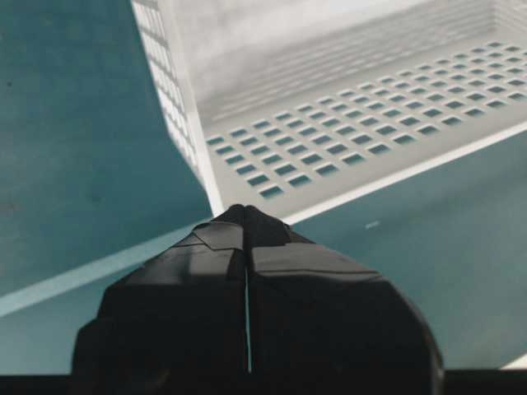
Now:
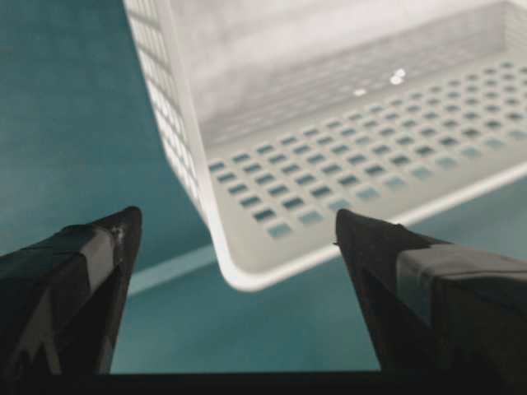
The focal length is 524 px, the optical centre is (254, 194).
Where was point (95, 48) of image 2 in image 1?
[100, 30]
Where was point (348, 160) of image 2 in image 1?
[339, 132]
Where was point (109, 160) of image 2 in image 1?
[116, 136]
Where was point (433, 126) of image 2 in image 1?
[420, 100]
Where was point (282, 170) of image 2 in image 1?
[277, 143]
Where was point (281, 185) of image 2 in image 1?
[275, 156]
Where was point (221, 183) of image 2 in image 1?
[219, 154]
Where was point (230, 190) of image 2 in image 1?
[227, 161]
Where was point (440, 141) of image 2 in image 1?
[426, 114]
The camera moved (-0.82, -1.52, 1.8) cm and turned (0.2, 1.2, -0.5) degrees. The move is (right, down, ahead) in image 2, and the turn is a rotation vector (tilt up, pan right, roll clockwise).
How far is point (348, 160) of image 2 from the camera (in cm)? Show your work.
In image 1: (339, 132)
Lens distortion: small
Without the rotation = (339, 132) rotated by (-0.2, -1.2, 0.5) degrees = (328, 135)
Parallax in y = 135 - 160 = -25 px
Pixels from centre = 135 - 194 = -59 px
Depth = (focal length × move down - pixels from centre × move ahead) / parallax = (524 × (-1.52) - (-59) × 1.8) / (-25) = (-796.48 - (-106.2)) / (-25) = -690.28 / (-25) = 27.6 cm
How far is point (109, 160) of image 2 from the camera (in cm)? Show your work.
In image 1: (116, 136)
Lens distortion: small
Without the rotation = (116, 136) rotated by (-0.2, -1.2, 0.5) degrees = (105, 136)
Parallax in y = 136 - 160 = -24 px
Pixels from centre = 136 - 194 = -58 px
Depth = (focal length × move down - pixels from centre × move ahead) / parallax = (524 × (-1.52) - (-58) × 1.8) / (-24) = (-796.48 - (-104.4)) / (-24) = -692.08 / (-24) = 28.8 cm
